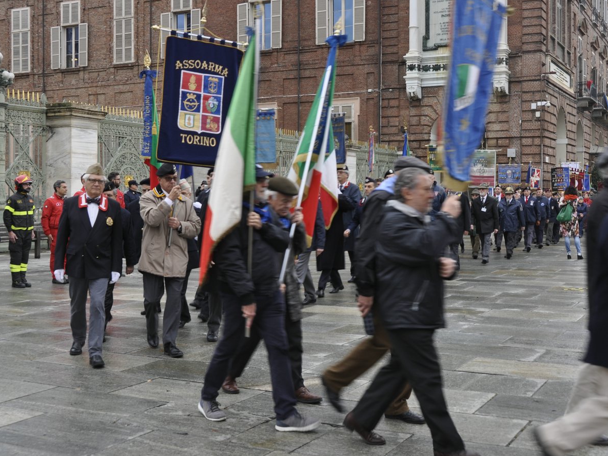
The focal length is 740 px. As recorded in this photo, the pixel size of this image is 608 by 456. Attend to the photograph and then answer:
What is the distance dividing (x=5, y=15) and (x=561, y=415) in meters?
36.9

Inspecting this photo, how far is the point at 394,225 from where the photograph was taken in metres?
4.39

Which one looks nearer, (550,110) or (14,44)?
(550,110)

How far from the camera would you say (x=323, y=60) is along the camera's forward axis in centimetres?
2981

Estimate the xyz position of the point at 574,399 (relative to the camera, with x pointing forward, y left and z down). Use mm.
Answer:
(4451, -1640, 1038)

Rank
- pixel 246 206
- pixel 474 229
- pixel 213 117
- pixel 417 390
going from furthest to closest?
1. pixel 474 229
2. pixel 213 117
3. pixel 246 206
4. pixel 417 390

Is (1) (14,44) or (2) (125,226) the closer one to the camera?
(2) (125,226)

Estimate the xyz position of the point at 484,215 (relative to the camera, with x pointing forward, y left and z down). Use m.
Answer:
(16.96, -4.15, -0.29)

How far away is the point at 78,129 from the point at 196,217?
36.1 ft

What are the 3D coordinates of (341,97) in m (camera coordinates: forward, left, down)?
(30.20, -1.55, -5.34)

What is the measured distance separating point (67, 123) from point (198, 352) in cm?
1148

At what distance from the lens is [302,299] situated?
35.0ft

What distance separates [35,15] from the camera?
117 feet

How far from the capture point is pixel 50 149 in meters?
17.5

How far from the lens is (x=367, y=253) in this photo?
478 cm

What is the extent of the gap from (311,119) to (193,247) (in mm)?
2766

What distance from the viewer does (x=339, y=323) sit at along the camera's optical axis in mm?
8802

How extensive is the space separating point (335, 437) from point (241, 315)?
1043 millimetres

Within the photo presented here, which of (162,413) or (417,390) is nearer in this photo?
(417,390)

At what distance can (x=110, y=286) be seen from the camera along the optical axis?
8.47m

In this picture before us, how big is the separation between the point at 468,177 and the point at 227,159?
1621 mm

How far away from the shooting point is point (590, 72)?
3829 cm

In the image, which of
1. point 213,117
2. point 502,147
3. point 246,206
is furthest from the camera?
point 502,147
